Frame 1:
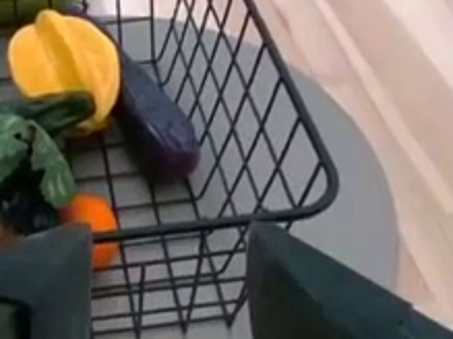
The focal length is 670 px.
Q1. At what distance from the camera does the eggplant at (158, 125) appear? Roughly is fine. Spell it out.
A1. four hundred four millimetres

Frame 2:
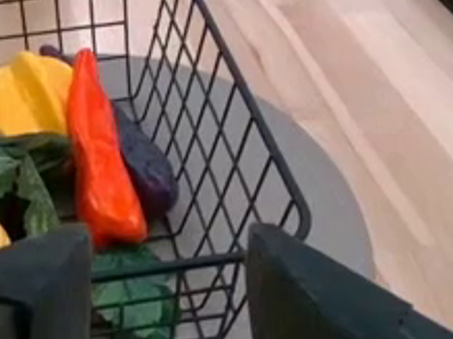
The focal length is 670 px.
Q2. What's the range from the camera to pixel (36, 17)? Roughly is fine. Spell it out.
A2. six hundred four millimetres

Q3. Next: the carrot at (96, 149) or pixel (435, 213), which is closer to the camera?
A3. the carrot at (96, 149)

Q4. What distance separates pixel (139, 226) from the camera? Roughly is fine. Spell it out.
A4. three hundred seventy-four millimetres

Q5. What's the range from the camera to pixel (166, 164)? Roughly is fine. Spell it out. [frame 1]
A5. three hundred ninety-seven millimetres

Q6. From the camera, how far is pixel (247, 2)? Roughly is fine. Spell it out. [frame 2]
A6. six hundred fifty-seven millimetres

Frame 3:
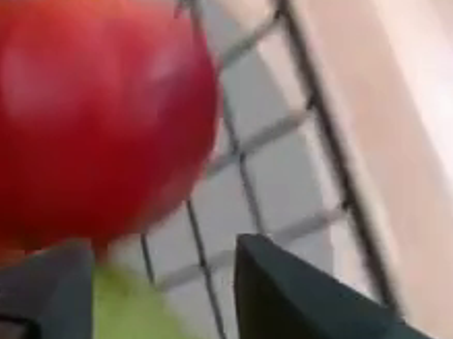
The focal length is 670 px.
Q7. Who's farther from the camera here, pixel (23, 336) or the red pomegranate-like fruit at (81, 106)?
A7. the red pomegranate-like fruit at (81, 106)

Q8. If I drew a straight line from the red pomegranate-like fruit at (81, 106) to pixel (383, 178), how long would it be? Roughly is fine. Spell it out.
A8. two hundred twenty-five millimetres

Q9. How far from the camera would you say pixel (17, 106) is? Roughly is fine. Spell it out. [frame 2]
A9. four hundred twenty-nine millimetres

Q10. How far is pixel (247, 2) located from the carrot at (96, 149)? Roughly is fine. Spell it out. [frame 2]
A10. three hundred sixteen millimetres

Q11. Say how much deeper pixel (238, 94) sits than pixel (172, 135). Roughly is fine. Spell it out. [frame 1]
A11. eighty-four millimetres

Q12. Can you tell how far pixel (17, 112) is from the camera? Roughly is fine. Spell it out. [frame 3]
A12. one hundred sixty-nine millimetres

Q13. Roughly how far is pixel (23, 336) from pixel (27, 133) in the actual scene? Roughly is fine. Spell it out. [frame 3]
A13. one hundred nineteen millimetres

